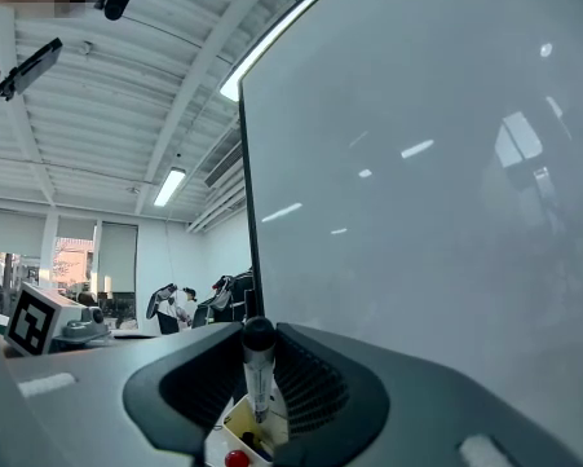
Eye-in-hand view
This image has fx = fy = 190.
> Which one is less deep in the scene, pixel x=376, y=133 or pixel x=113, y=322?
pixel x=376, y=133
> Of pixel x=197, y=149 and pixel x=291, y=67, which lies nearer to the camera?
pixel x=291, y=67
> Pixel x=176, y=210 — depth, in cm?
~361 cm
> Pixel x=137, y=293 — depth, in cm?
~303 cm
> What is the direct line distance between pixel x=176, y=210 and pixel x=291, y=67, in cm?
~408 cm
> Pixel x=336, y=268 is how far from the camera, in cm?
~25 cm
